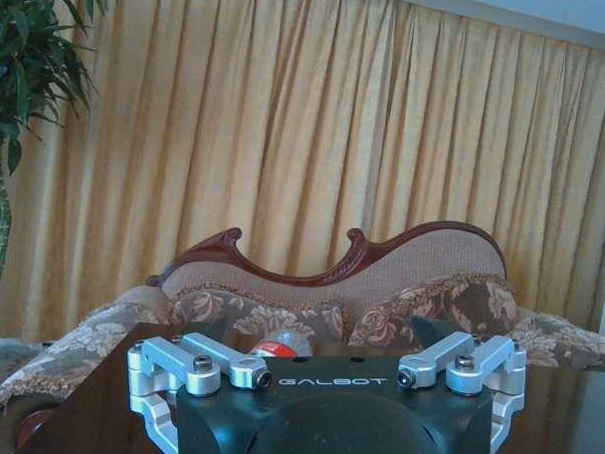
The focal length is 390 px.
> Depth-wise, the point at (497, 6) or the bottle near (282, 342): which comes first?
Between the point at (497, 6) and the bottle near (282, 342), the one more in the foreground is the bottle near (282, 342).
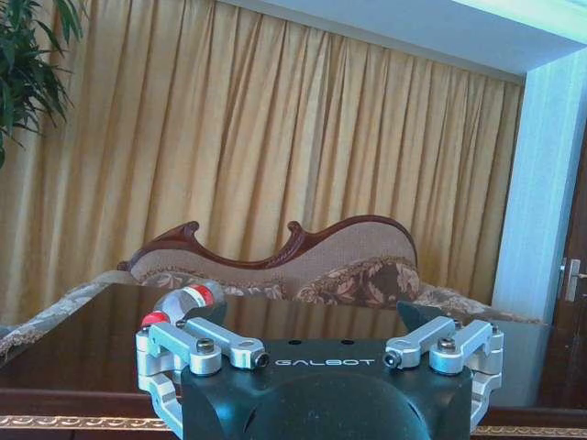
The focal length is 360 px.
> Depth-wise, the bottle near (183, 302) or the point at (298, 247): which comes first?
Between the bottle near (183, 302) and the point at (298, 247), the one more in the foreground is the bottle near (183, 302).
